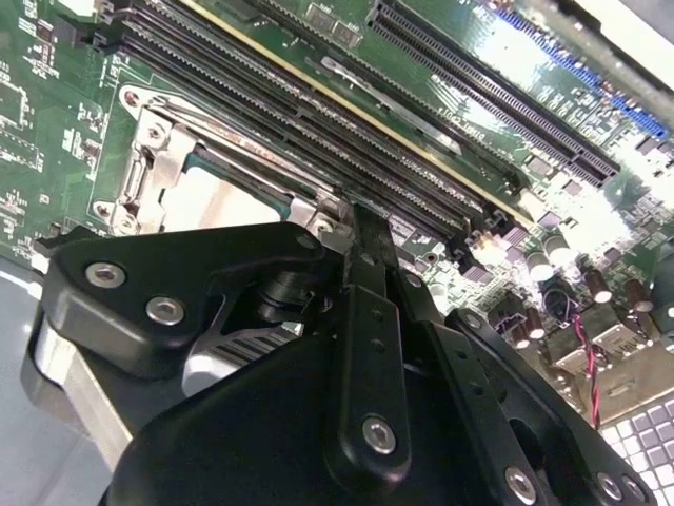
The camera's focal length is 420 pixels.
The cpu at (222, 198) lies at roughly 15.9 centimetres from the camera.
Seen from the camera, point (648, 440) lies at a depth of 14.5 centimetres.
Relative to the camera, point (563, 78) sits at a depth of 12.5 centimetres.
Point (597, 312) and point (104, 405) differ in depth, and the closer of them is point (104, 405).
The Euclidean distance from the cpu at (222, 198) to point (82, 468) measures 12.7 centimetres.
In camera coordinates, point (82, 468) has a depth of 17.1 centimetres.
